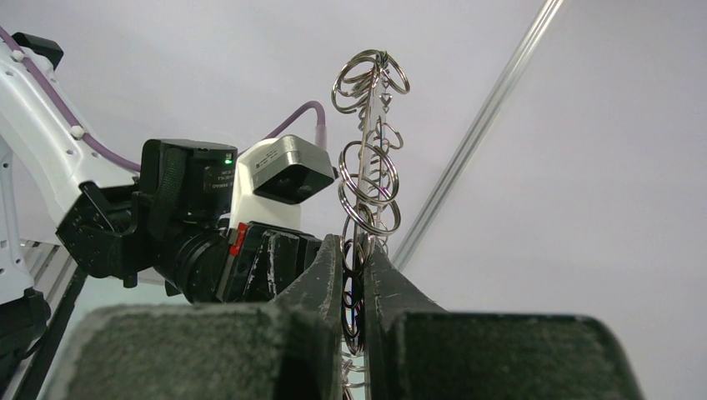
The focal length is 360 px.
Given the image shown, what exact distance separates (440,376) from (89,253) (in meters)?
0.33

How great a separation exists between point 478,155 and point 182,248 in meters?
0.78

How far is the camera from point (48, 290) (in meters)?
0.60

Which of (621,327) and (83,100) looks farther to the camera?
(83,100)

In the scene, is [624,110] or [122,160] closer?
[122,160]

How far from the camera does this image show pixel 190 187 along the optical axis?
0.26 metres

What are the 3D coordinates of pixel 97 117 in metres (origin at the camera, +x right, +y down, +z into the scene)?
(-0.454, -0.147, 0.623)

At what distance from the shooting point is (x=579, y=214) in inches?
25.70

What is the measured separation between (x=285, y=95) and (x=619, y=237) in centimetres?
65.1

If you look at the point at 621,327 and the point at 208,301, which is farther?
the point at 621,327

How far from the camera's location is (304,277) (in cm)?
9.7

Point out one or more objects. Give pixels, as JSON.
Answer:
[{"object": "edge-on keyring", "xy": [369, 125]}]

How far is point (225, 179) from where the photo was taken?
0.889ft

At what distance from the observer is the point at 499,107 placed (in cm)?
84.9

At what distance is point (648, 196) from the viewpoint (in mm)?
571

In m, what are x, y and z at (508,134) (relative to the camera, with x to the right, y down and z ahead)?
(0.352, -0.155, 0.829)

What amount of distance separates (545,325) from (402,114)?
0.82 m

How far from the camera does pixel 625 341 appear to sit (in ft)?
1.79
